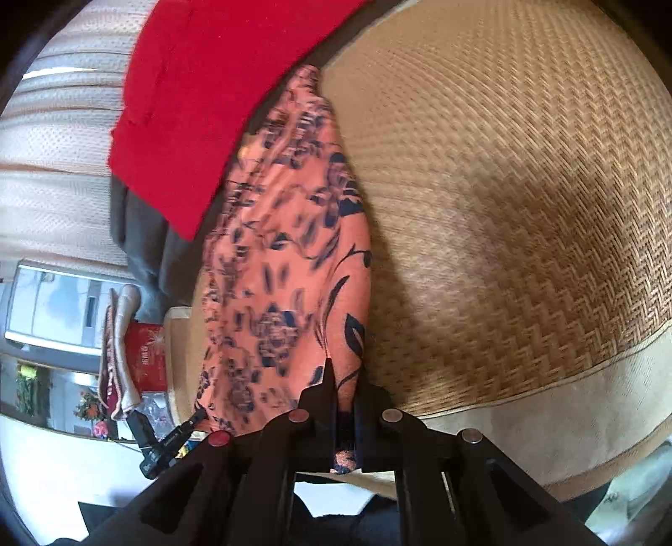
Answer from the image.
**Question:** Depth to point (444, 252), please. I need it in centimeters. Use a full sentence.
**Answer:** From the viewpoint of this photo, point (444, 252) is 11.8 cm away.

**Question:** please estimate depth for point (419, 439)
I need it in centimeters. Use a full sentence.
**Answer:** Point (419, 439) is at a depth of 6.3 cm.

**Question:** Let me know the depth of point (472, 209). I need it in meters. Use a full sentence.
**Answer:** Point (472, 209) appears at a camera distance of 0.107 m.

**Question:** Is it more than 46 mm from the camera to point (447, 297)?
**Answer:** Yes.

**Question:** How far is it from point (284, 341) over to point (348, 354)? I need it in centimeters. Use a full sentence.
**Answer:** Point (284, 341) and point (348, 354) sit about 10.5 cm from each other.

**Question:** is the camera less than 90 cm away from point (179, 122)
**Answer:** Yes.

